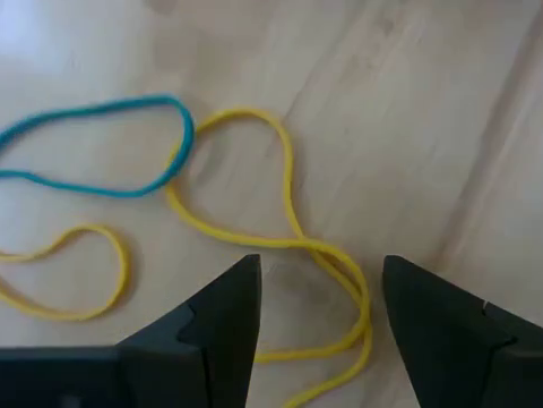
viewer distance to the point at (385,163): 11 centimeters
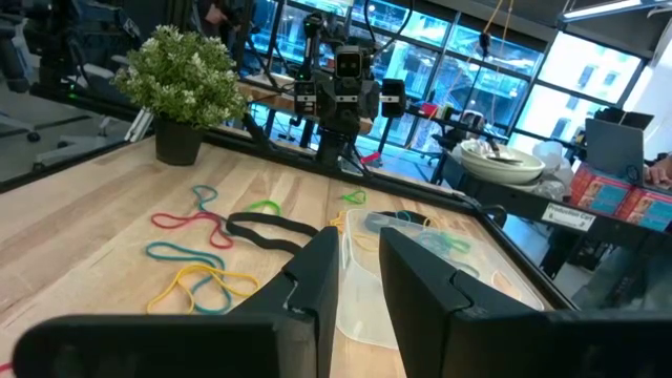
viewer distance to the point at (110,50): 82 centimeters
